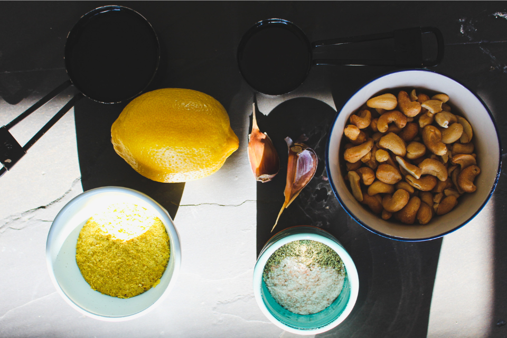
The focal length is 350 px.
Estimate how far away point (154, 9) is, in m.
0.292
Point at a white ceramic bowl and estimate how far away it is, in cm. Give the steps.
Position in the image: (479, 139)
Edges: (340, 203), (490, 114)
Size in pixels = sqrt((490 - 340)**2 + (203 - 114)**2) = 174 px
Physical size ~ 11.8 cm
Distance from the camera = focal length * physical size / size in pixels = 350 * 11.8 / 174 = 23.7 cm
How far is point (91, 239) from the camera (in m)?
0.266
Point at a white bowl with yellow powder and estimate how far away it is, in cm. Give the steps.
Position in the image: (73, 272)
Edges: (105, 187), (113, 320)
Size in pixels = sqrt((113 - 105)**2 + (320 - 187)**2) = 133 px
Physical size ~ 9.8 cm
Distance from the camera = focal length * physical size / size in pixels = 350 * 9.8 / 133 = 25.8 cm
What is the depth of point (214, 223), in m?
0.296
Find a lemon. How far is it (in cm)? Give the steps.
Position in the image: (174, 134)
Edges: (111, 132), (236, 138)
Size in pixels = sqrt((236 - 111)**2 + (138 - 132)**2) = 125 px
Physical size ~ 8.4 cm
Distance from the camera = focal length * physical size / size in pixels = 350 * 8.4 / 125 = 23.5 cm
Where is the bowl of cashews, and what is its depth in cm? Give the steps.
Position in the image: (413, 155)
Edges: (327, 175), (498, 137)
Size in pixels = sqrt((498 - 327)**2 + (175 - 137)**2) = 175 px
Physical size ~ 12.2 cm
Distance from the camera = focal length * physical size / size in pixels = 350 * 12.2 / 175 = 24.4 cm
